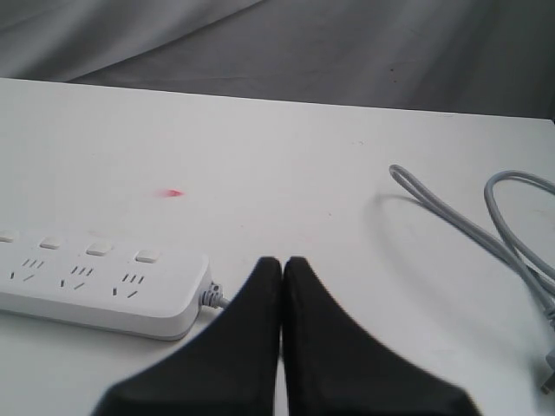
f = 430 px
[INFO] Euclidean distance to the switch seen at [99, 249] from fingertips: 27.4 centimeters
[INFO] the power strip seen at [130, 288] left/right of gripper: left
[INFO] range to the power strip seen at [130, 288]: 31.5 centimeters
